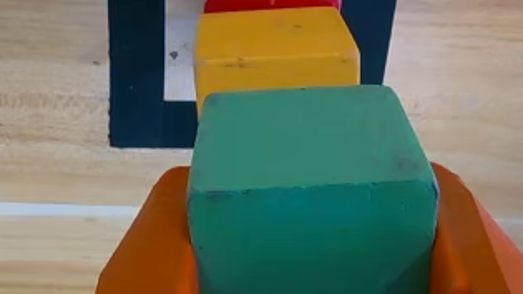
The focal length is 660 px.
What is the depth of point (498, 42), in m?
0.243
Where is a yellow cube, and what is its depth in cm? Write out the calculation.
Pixel: (278, 47)
Endpoints: (194, 62), (350, 38)
Size in the image = sqrt((350 - 194)^2 + (62 - 38)^2) = 158 px
Physical size ≈ 4.0 cm
Distance = focal length * physical size / size in the image = 660 * 4.0 / 158 = 16.7 cm
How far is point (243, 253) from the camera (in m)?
0.112
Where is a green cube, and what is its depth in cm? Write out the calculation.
Pixel: (311, 186)
Endpoints: (191, 230), (435, 216)
Size in the image = sqrt((435 - 191)^2 + (230 - 216)^2) = 244 px
Physical size ≈ 4.0 cm
Distance = focal length * physical size / size in the image = 660 * 4.0 / 244 = 10.8 cm
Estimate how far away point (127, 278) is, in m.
0.105
